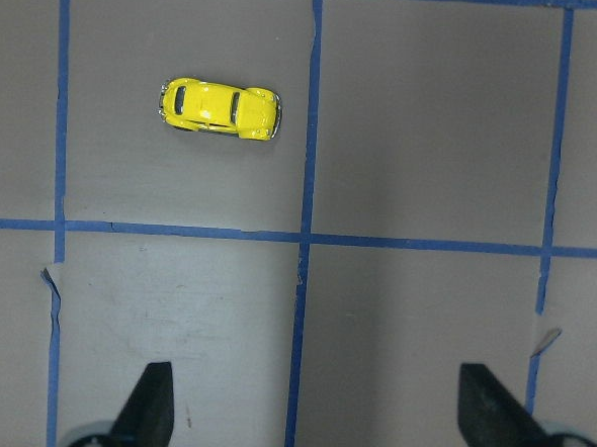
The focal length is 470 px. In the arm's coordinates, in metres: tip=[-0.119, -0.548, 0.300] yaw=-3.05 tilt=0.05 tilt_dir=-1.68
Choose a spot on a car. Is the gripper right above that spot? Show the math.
Car: pixel (195, 105)
Where the gripper would land: (285, 246)
Offset right in the image ≈ -0.082 m
Offset up in the image ≈ 0.135 m
Image right, in the arm's axes = (cos(yaw), sin(yaw)) = (cos(-3.05), sin(-3.05)) = (-0.996, -0.091)
Image up, in the arm's axes = (-sin(yaw), cos(yaw)) = (0.091, -0.996)
Move = offset right · image right + offset up · image up = -0.082 · (-0.996, -0.091) + 0.135 · (0.091, -0.996) = (0.094, -0.127) m
New position = tip + move = (-0.119, -0.548) + (0.094, -0.127) = (-0.025, -0.675) m
Distance to move = √(0.094² + (-0.127)²) = 0.158 m
Lined up (within 0.02 m)? 0.158 ≥ 0.02, so no
